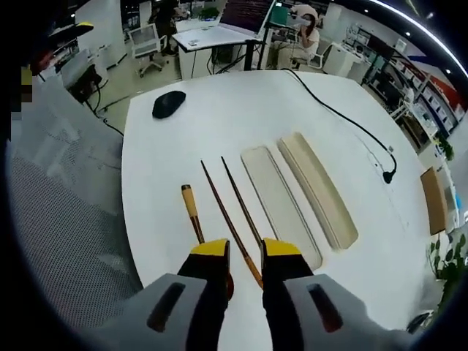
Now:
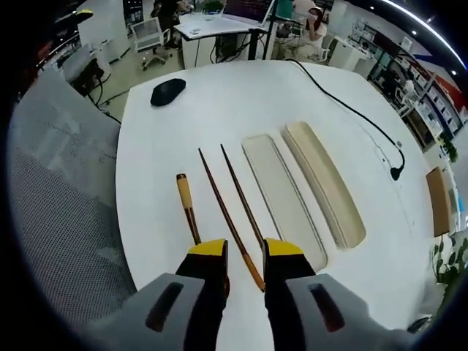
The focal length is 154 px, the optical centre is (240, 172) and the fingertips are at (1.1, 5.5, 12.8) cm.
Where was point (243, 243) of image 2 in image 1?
[244, 246]
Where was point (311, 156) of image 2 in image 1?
[305, 165]
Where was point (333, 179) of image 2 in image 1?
[326, 186]
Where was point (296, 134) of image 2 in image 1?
[291, 144]
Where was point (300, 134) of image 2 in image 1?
[294, 145]
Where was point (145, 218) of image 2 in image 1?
[151, 226]
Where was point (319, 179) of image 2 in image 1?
[312, 186]
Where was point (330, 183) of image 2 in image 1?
[323, 189]
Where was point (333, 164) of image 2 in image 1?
[325, 172]
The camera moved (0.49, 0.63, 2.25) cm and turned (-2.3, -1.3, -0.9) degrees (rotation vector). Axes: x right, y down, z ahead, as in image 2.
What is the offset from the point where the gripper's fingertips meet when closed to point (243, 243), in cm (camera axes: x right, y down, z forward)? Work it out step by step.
In image 1: (244, 246)
Lens distortion: small
With the camera's turn undone = (244, 246) rotated by (2.3, 1.3, 0.9) degrees = (246, 239)
Disparity in y = 239 - 243 = -4 px, too small to triangulate
Depth by eye ~ 19.8 cm
Right of the camera ~ 0.5 cm
Down from the camera ~ 9.8 cm
From the fingertips = (right, down, depth) - fingertips = (0.5, 9.8, 19.8) - (1.1, 5.5, 12.8) = (-0.6, 4.3, 7.0) cm
Between the fingers? no
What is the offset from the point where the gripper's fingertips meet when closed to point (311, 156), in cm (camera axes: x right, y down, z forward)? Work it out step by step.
In image 1: (305, 165)
Lens distortion: small
With the camera's turn undone = (305, 165) rotated by (2.3, 1.3, 0.9) degrees = (309, 160)
Disparity in y = 160 - 156 = 4 px, too small to triangulate
Depth by eye ~ 26.5 cm
Right of the camera ~ 13.3 cm
Down from the camera ~ -3.1 cm
From the fingertips = (right, down, depth) - fingertips = (13.3, -3.1, 26.5) - (1.1, 5.5, 12.8) = (12.2, -8.6, 13.7) cm
Between the fingers? no
